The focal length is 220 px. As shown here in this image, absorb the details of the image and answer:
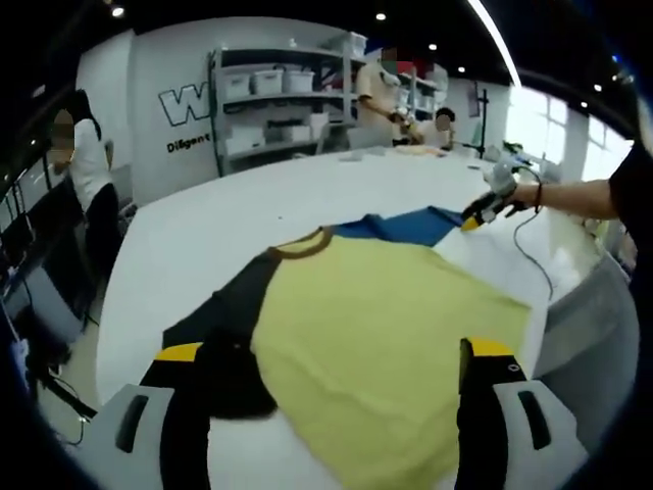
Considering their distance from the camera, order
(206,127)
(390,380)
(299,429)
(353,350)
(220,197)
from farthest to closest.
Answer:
(206,127), (220,197), (353,350), (390,380), (299,429)

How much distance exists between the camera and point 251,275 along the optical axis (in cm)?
34.3

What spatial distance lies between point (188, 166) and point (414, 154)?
7.615 ft

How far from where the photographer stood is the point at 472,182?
2.759 ft

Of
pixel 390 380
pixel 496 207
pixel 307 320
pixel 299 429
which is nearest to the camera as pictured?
pixel 299 429

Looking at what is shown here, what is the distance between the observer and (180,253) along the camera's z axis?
40.0 centimetres

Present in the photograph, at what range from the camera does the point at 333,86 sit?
232.0cm

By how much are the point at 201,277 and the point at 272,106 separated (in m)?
2.733

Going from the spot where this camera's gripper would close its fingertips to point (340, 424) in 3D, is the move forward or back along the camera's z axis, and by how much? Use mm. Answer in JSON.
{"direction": "forward", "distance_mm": 33}

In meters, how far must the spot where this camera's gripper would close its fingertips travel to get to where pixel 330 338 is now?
0.137

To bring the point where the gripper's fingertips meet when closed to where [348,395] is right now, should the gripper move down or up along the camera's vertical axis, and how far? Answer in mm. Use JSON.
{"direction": "down", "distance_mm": 105}

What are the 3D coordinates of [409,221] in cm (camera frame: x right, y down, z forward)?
(18.9, -5.7, 49.6)

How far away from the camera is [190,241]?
441mm

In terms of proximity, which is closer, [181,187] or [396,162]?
[396,162]

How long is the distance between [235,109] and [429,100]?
3.562 meters

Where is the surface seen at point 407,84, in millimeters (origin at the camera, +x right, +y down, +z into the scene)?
(1334, -2794, 2842)

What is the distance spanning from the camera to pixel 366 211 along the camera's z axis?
1.774 ft

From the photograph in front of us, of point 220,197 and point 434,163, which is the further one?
point 434,163

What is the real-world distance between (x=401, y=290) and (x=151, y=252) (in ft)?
1.846

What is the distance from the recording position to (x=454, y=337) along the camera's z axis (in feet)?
0.766

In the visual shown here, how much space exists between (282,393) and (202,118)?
8.819ft

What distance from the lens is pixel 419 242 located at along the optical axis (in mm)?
415

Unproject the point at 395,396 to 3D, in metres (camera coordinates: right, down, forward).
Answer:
(0.067, 0.159, 0.180)

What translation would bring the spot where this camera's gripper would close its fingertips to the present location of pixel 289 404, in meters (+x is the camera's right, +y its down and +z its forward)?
(-0.040, 0.112, 0.050)

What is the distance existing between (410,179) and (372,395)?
79.5cm

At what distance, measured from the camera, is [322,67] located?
7.835 ft

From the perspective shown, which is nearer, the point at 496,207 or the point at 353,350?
the point at 353,350
